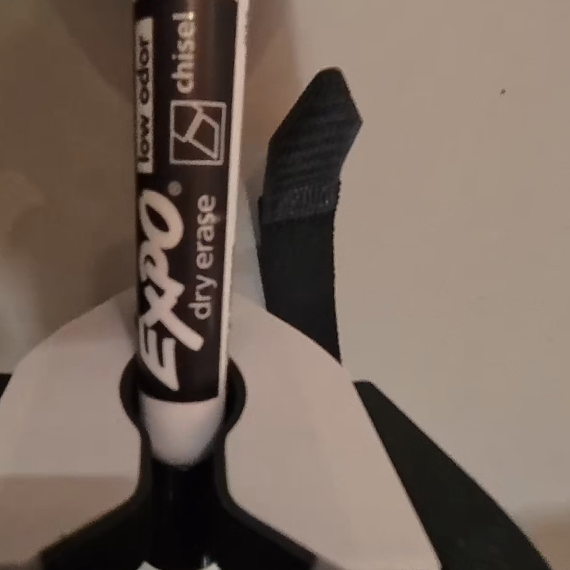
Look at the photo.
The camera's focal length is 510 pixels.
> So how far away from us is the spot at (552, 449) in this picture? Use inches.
7.8 in.
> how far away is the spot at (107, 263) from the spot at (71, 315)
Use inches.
0.8 in.
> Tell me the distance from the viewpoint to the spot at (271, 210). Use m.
0.142 m.
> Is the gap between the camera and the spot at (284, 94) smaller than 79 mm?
No.
